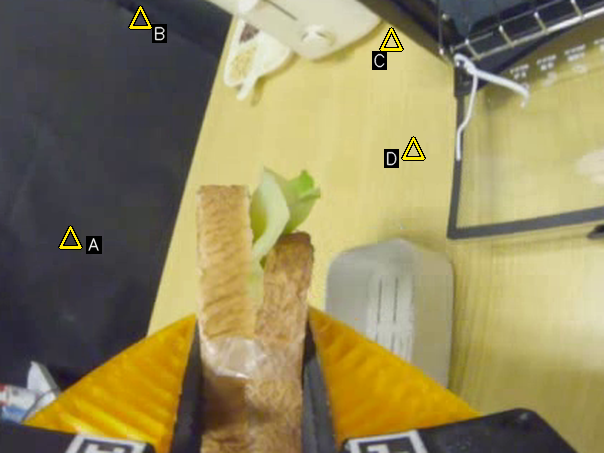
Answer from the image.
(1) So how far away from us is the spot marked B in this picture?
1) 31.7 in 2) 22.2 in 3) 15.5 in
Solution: 1)
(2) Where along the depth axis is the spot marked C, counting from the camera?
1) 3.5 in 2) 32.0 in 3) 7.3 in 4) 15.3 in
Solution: 4)
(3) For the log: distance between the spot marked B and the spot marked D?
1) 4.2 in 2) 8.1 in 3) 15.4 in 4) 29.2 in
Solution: 4)
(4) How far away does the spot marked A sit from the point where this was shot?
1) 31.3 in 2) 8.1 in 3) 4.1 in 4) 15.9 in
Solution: 1)
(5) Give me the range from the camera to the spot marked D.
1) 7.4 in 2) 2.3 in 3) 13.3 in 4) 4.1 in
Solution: 3)
